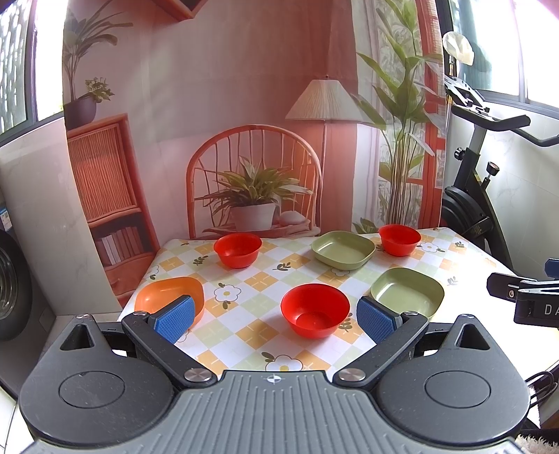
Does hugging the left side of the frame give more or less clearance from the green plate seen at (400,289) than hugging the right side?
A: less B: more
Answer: B
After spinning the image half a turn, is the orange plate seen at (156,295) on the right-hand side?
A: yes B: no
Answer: A
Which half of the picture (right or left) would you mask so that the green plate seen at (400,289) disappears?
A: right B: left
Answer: A
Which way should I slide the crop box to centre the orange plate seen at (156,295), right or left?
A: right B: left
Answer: B
